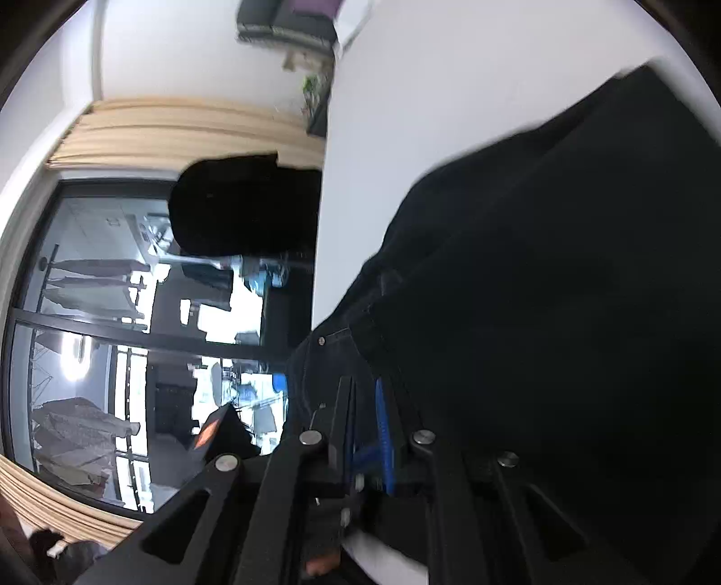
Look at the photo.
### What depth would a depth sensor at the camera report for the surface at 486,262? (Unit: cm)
12.5 centimetres

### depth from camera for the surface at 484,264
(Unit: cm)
12.6 centimetres

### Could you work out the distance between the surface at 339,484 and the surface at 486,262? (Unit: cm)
11.4 centimetres

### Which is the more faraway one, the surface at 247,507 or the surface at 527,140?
the surface at 527,140

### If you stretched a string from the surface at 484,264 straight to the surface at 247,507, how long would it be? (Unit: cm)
13.8 centimetres

